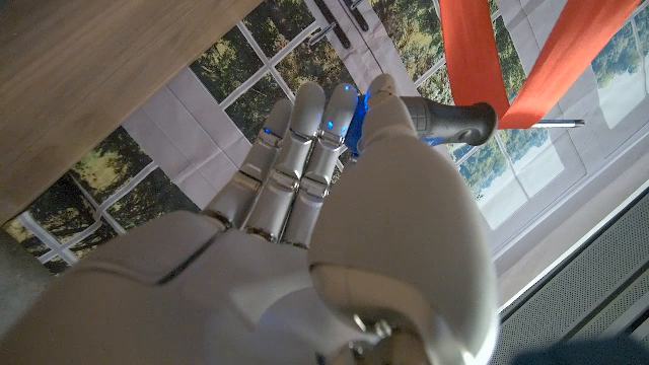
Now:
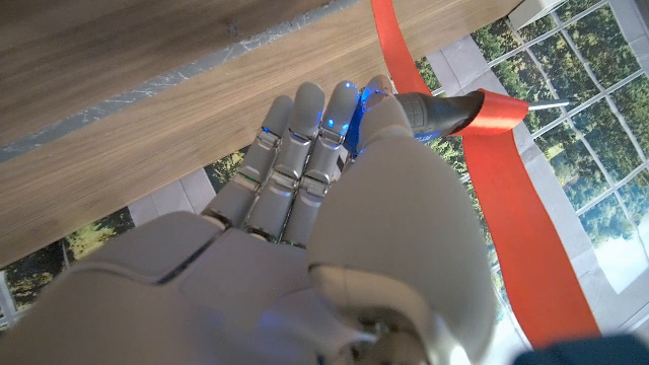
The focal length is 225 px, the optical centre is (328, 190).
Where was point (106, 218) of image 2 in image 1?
[105, 142]
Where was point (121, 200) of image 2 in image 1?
[113, 115]
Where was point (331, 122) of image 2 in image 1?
moved
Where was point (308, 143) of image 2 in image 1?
moved
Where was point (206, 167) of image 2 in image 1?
[191, 65]
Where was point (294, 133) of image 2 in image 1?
moved
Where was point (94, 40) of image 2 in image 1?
out of view
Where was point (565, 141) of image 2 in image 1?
out of view
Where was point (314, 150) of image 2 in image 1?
moved
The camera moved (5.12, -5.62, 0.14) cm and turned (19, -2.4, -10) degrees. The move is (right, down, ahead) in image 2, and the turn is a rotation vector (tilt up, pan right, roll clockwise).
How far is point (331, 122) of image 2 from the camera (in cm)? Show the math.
Match in image 1: it moved, so can't triangulate
Depth ≈ 11.9 cm
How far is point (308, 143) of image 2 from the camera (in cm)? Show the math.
Match in image 1: it moved, so can't triangulate
Depth ≈ 12.0 cm
